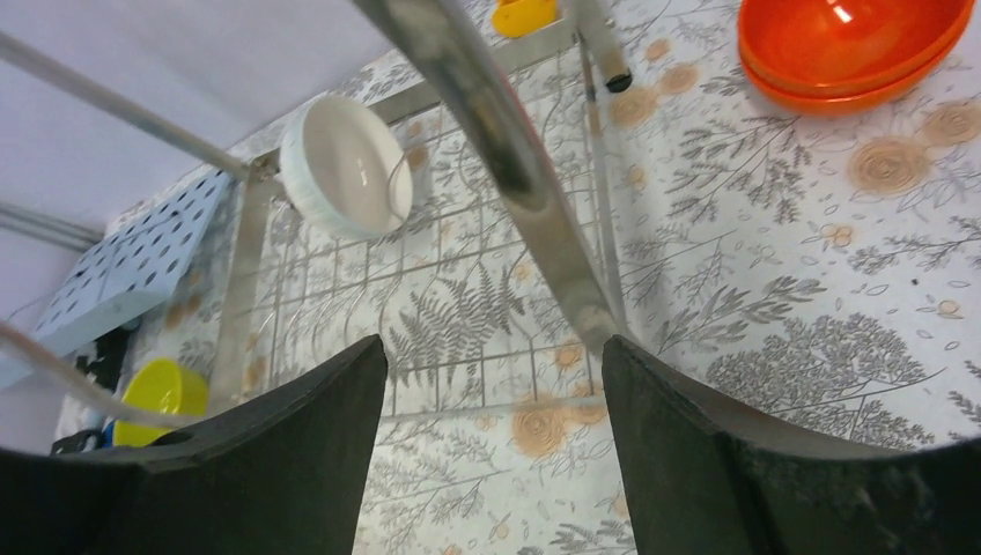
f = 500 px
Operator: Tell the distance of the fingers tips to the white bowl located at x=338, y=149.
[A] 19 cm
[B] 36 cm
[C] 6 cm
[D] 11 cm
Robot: B
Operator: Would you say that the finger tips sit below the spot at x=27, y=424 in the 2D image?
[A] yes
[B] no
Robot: B
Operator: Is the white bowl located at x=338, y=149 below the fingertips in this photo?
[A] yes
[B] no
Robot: B
